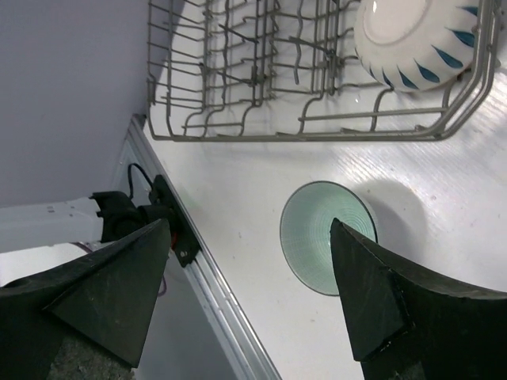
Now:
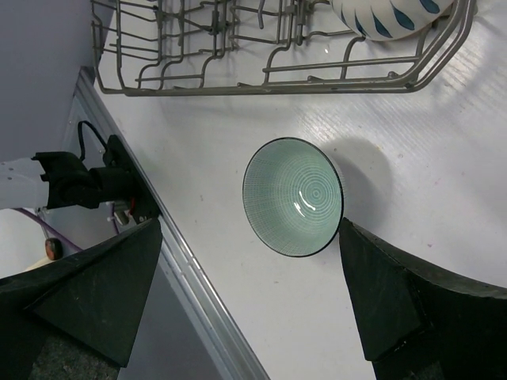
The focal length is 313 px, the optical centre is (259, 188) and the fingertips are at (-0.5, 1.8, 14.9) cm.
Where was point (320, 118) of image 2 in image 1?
[353, 161]
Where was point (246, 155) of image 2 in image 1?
[283, 197]
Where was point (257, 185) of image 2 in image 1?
[293, 225]
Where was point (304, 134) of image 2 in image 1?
[338, 177]
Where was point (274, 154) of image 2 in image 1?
[309, 196]
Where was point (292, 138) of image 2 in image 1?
[327, 182]
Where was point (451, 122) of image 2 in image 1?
[483, 166]
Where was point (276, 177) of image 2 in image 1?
[311, 218]
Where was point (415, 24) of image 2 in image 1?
[440, 78]
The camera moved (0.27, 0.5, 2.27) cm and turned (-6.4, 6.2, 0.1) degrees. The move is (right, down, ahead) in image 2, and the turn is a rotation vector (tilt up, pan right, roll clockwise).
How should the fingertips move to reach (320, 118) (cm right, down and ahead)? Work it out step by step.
Match in image 1: (353, 161)
Lens distortion: small
Without the rotation = (353, 161) rotated by (6.4, -6.2, -0.1) degrees = (318, 126)
Parallax in y = 126 - 118 = 8 px, too small to triangulate
Depth by eye ≈ 32.7 cm
Right of the camera = (x - centre x) × depth / focal length = (320 - 259) × 32.7 / 313 = 6.4 cm
Down from the camera = (y - centre y) × depth / focal length = (118 - 188) × 32.7 / 313 = -7.3 cm
Offset = (right, down, depth) - fingertips = (6.4, -7.3, 32.7) - (-0.5, 1.8, 14.9) = (6.9, -9.1, 17.8) cm
Between the fingers? no
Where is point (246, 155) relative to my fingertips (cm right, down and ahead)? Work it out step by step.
Match in image 1: (283, 197)
Lens distortion: small
Without the rotation = (283, 197) rotated by (6.4, -6.2, -0.1) degrees = (249, 162)
Parallax in y = 162 - 155 = 7 px, too small to triangulate
Depth by eye ≈ 39.8 cm
Right of the camera = (x - centre x) × depth / focal length = (246 - 259) × 39.8 / 313 = -1.7 cm
Down from the camera = (y - centre y) × depth / focal length = (155 - 188) × 39.8 / 313 = -4.2 cm
Offset = (right, down, depth) - fingertips = (-1.7, -4.2, 39.8) - (-0.5, 1.8, 14.9) = (-1.2, -6.0, 24.9) cm
Between the fingers? no
